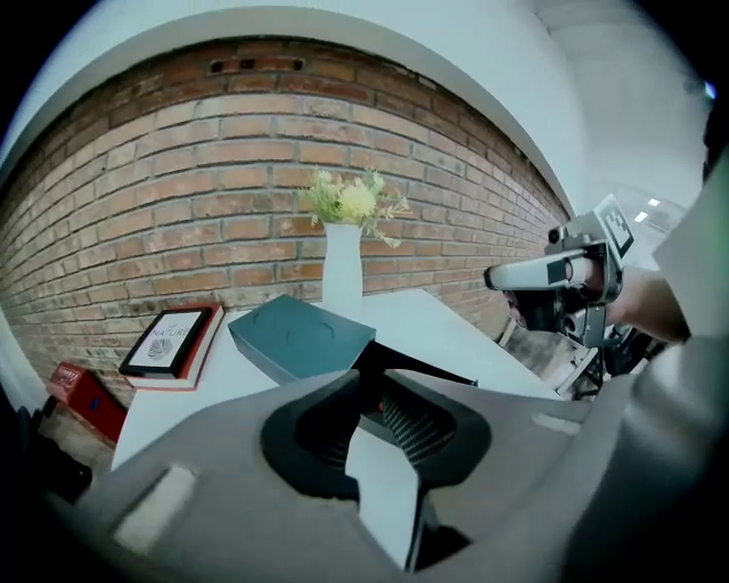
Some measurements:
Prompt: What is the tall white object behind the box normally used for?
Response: It is a vase, normally used for holding flowers.

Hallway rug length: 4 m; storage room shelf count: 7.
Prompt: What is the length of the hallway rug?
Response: 4 m

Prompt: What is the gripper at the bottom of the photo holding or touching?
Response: A dark teal box

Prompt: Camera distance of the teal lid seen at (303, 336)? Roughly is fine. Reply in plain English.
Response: Roughly 0.28 metres from the viewpoint.

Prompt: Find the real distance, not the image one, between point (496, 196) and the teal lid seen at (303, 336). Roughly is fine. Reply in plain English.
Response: They're about 0.92 metres apart.

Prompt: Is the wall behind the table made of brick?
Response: Yes, the wall behind the table is brick.

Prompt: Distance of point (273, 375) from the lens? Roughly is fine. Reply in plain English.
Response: 0.24 metres, roughly.

